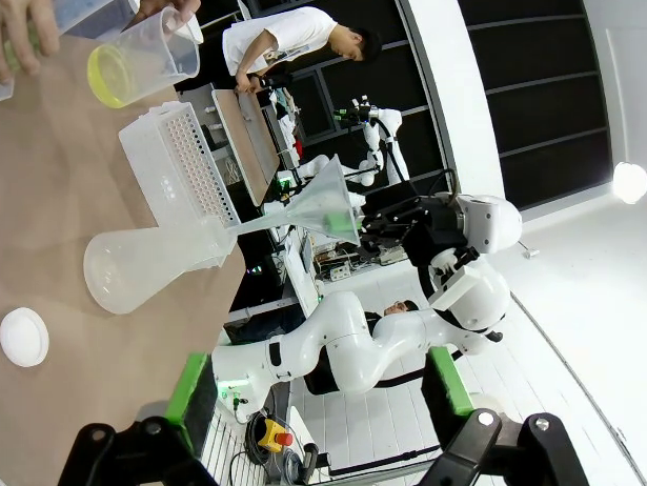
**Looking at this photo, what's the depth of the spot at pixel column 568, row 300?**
About 308.4 cm from the camera.

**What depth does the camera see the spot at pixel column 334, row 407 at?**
Close to 309.1 cm.

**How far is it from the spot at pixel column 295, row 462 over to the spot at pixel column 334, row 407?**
I get 220.9 cm.

